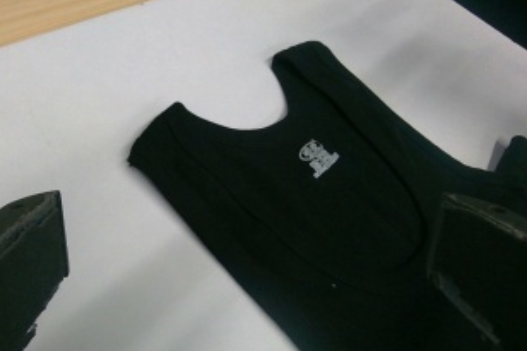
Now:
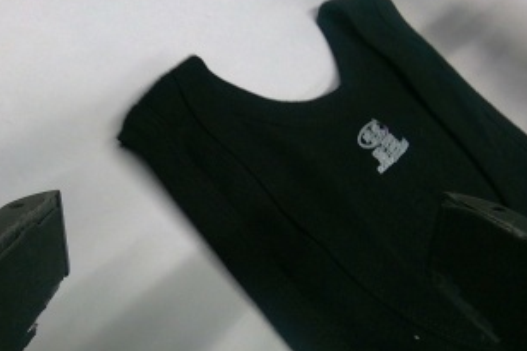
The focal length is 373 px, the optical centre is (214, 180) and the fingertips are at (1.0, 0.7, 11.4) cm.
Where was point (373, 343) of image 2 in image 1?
[302, 288]
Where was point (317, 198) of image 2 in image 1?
[267, 196]
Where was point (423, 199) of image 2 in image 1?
[348, 195]
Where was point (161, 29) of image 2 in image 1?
[154, 83]
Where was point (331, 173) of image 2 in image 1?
[277, 179]
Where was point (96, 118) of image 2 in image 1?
[113, 147]
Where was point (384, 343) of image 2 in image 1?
[309, 288]
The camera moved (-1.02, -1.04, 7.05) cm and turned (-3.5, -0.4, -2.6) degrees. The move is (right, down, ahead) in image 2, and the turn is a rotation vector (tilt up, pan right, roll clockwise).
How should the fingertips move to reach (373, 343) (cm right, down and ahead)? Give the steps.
Match in image 1: (302, 288)
Lens distortion: small
Corrected for the turn = (302, 288) rotated by (3.5, 0.4, 2.6) degrees = (299, 268)
Shift in y = 268 − 343 = -75 px
Pixels from centre = 268 − 180 = 88 px
Depth = (focal length × move down − pixels from centre × move ahead) ÷ shift = (373 × (-1.04) − 88 × 7.05) ÷ (-75) = (-387.92 − 620.4) ÷ (-75) = -1008.32 ÷ (-75) = 13.4 cm
Right of the camera = (x − centre x) × depth ÷ focal length = (373 − 214) × 13.4 ÷ 373 = 5.7 cm
Down from the camera = (y − centre y) × depth ÷ focal length = (343 − 180) × 13.4 ÷ 373 = 5.9 cm
From the fingertips = (right, down, depth) − fingertips = (5.7, 5.9, 13.4) − (1.0, 0.7, 11.4) = (4.7, 5.2, 2.0) cm
If I closed now, would that point be between the fingertips? no
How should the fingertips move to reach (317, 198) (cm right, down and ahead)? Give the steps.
Match in image 1: (267, 196)
Lens distortion: small
Corrected for the turn = (267, 196) rotated by (3.5, 0.4, 2.6) degrees = (269, 176)
Shift in x = 269 − 317 = -48 px
Pixels from centre = 269 − 214 = 55 px
Depth = (focal length × move right − pixels from centre × move ahead) ÷ shift = (373 × (-1.02) − 55 × 7.05) ÷ (-48) = (-380.46 − 387.75) ÷ (-48) = -768.21 ÷ (-48) = 16.0 cm
Right of the camera = (x − centre x) × depth ÷ focal length = (317 − 214) × 16.0 ÷ 373 = 4.4 cm
Down from the camera = (y − centre y) × depth ÷ focal length = (198 − 180) × 16.0 ÷ 373 = 0.8 cm
From the fingertips = (right, down, depth) − fingertips = (4.4, 0.8, 16.0) − (1.0, 0.7, 11.4) = (3.4, 0.1, 4.6) cm
If I closed now, would that point be between the fingertips? no
